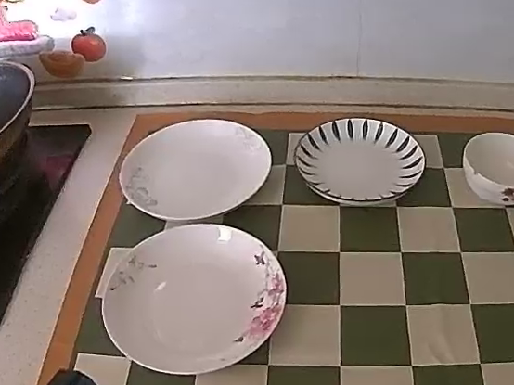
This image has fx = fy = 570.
Gust hitting the flowered bowl at pixel (503, 167) on its outward-facing side: would it move right or left in the photo?
a) right
b) left
b) left
Which side of centre would the green checked cloth at pixel (422, 320) appear on in a copy of this photo wrongly mirrored left-to-right twice, left or right?
a) left
b) right
b) right
